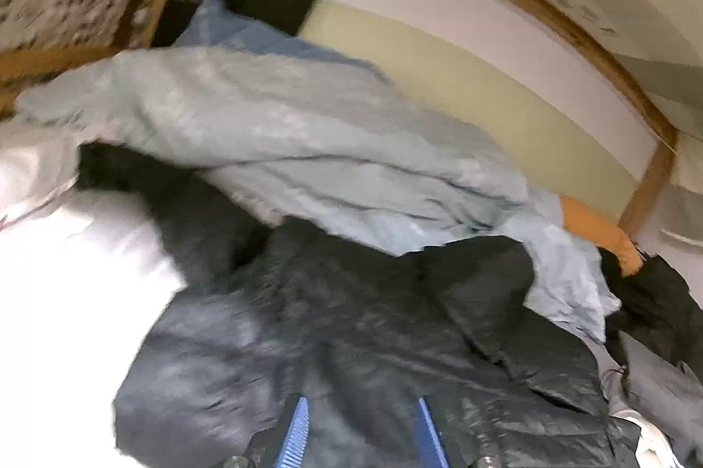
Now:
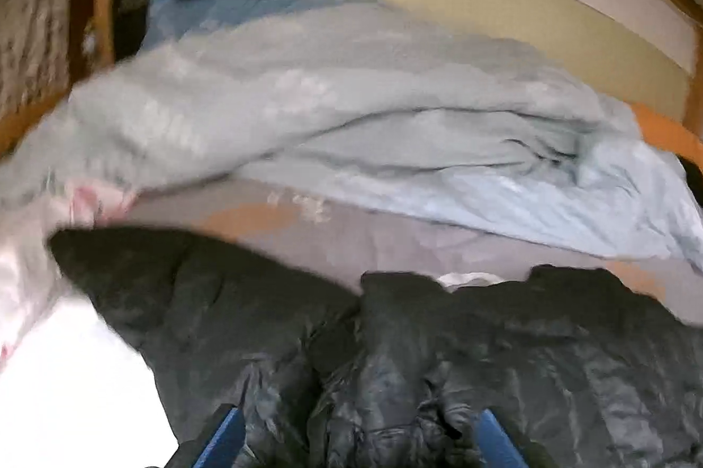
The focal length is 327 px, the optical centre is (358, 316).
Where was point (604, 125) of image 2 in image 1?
[527, 207]
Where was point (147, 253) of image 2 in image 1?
[141, 196]
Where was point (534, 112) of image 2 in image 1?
[462, 184]
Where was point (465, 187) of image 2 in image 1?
[381, 224]
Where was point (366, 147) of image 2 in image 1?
[317, 178]
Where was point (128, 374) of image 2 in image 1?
[104, 265]
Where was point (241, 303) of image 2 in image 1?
[202, 237]
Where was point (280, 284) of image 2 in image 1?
[230, 236]
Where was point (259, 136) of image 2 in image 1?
[243, 146]
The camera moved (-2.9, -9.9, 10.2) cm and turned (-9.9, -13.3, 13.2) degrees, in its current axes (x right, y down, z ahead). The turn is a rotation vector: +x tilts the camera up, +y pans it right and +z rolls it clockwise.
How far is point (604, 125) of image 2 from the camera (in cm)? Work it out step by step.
Match in image 1: (527, 207)
Lens distortion: too large to triangulate
Depth ~ 44.7 cm
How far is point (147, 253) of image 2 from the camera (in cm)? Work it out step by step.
Match in image 1: (141, 196)
Lens distortion: too large to triangulate
Depth ~ 28.1 cm
